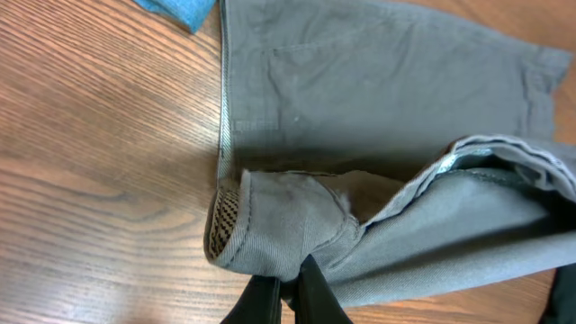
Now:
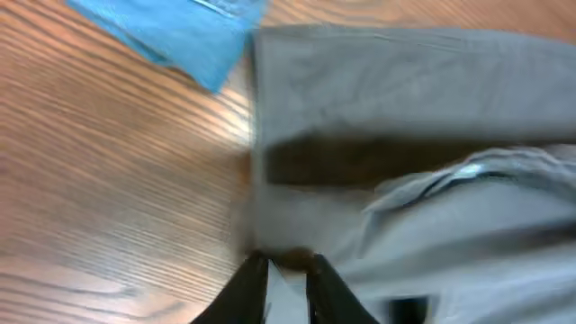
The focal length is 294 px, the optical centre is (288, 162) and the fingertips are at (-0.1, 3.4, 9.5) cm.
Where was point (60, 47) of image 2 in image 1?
out of view
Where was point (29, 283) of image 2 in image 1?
[43, 184]
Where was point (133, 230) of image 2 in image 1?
[128, 144]
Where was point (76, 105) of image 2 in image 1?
[85, 39]
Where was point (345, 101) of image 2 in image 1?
[292, 44]
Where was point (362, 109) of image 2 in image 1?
[306, 53]
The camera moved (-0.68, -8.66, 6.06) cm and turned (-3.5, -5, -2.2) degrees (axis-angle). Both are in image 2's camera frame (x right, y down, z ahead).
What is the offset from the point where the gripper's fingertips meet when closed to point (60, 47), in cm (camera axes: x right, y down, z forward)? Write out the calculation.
Same point in image 1: out of view, so can't triangulate
Depth by eye ≈ 18.1 cm
Right of the camera ≈ -14.3 cm
Down from the camera ≈ -7.2 cm
From the fingertips = (right, down, depth) − fingertips = (-14.3, -7.2, 18.1) − (-0.1, 3.4, 9.5) = (-14.2, -10.6, 8.6) cm
Between the fingers? no
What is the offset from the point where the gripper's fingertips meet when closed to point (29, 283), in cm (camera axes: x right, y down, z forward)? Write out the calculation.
Same point in image 1: (43, 184)
Lens distortion: small
With the camera's turn undone = (43, 184) rotated by (3.5, 5, 2.2) degrees = (84, 157)
Parallax in y = 157 − 283 = -126 px
Pixels from centre = 157 − 162 = -5 px
Depth = (focal length × move down − pixels from centre × move ahead) ÷ parallax = (294 × (-8.66) − (-5) × 6.06) ÷ (-126) = (-2546.04 − (-30.3)) ÷ (-126) = -2515.74 ÷ (-126) = 20.0 cm
Right of the camera ≈ -17.9 cm
Down from the camera ≈ 8.3 cm
From the fingertips = (right, down, depth) − fingertips = (-17.9, 8.3, 20.0) − (-0.1, 3.4, 9.5) = (-17.8, 4.9, 10.5) cm
Between the fingers? no
